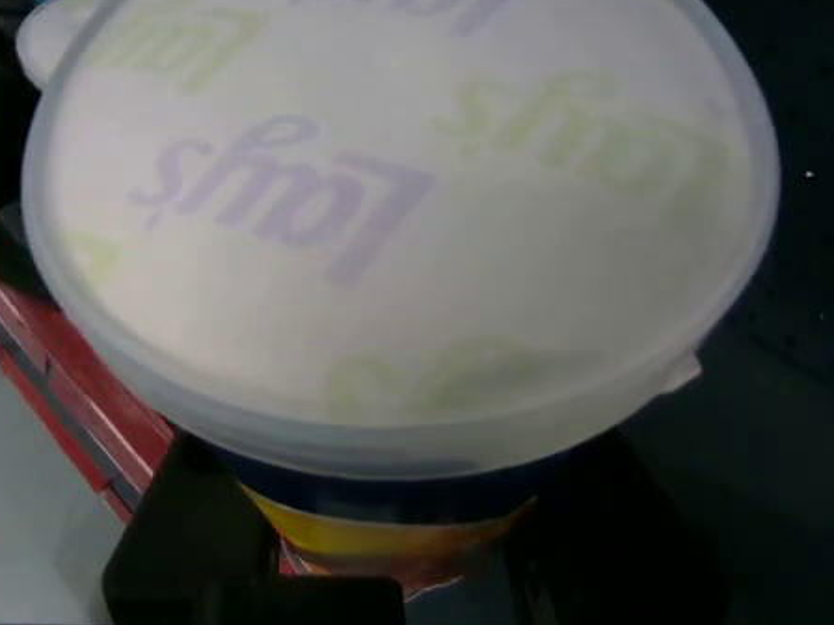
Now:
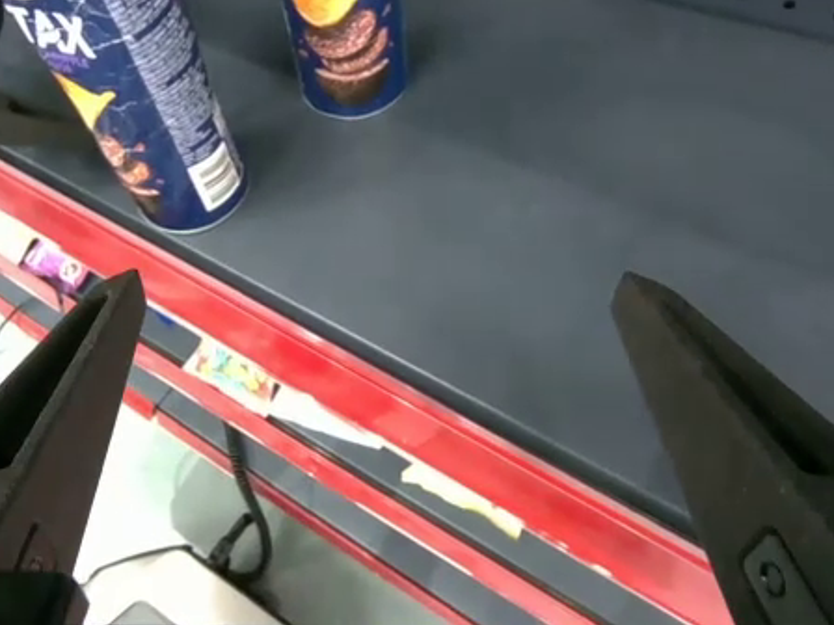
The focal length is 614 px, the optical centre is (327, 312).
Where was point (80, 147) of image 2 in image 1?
hidden
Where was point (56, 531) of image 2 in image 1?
on the gripper
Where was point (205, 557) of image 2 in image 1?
out of view
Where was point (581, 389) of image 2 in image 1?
out of view
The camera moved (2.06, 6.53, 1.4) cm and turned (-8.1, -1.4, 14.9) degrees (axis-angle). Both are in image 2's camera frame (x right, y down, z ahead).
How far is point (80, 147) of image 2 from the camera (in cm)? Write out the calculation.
Match in image 1: hidden, so can't triangulate
Depth ≈ 35.9 cm
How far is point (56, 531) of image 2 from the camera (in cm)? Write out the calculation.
Match in image 1: it moves with the camera, so can't triangulate
Depth ≈ 8.7 cm
